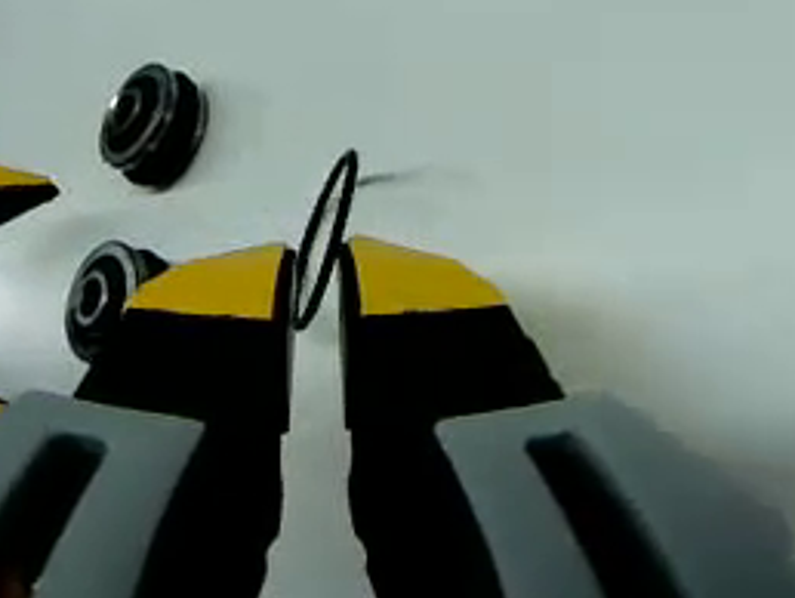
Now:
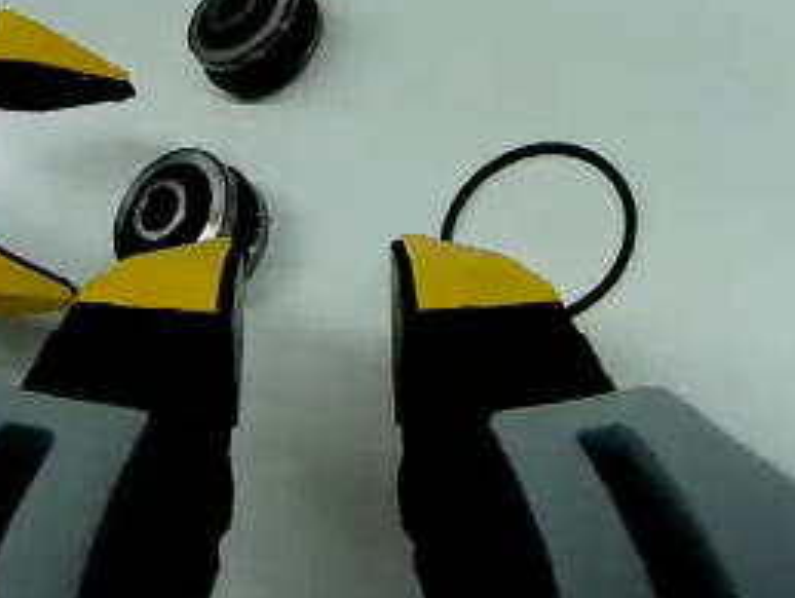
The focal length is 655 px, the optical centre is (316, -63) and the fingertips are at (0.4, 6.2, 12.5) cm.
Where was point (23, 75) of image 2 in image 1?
out of view
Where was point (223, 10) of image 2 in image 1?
[119, 115]
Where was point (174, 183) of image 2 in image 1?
[98, 273]
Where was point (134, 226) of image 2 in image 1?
[75, 315]
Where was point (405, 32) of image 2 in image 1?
[283, 93]
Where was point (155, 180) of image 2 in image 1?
[86, 273]
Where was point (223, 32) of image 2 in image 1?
[122, 134]
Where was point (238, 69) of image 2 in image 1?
[141, 163]
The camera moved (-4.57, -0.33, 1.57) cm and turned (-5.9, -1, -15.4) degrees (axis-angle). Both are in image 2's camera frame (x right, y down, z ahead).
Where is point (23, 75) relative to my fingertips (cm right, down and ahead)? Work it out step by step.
Match in image 1: out of view, so can't triangulate
Depth ≈ 17.8 cm
Right of the camera ≈ -8.7 cm
Down from the camera ≈ 4.1 cm
From the fingertips = (right, down, depth) - fingertips = (-8.7, 4.1, 17.8) - (0.4, 6.2, 12.5) = (-9.1, -2.1, 5.3) cm
Between the fingers? no
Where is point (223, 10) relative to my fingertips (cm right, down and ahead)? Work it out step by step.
Match in image 1: (119, 115)
Lens distortion: too large to triangulate
Depth ≈ 20.6 cm
Right of the camera = (x - centre x) · depth / focal length = (223 - 316) · 20.6 / 655 = -2.9 cm
Down from the camera = (y - centre y) · depth / focal length = (10 - (-63)) · 20.6 / 655 = 2.3 cm
From the fingertips = (right, down, depth) - fingertips = (-2.9, 2.3, 20.6) - (0.4, 6.2, 12.5) = (-3.3, -3.9, 8.1) cm
Between the fingers? no
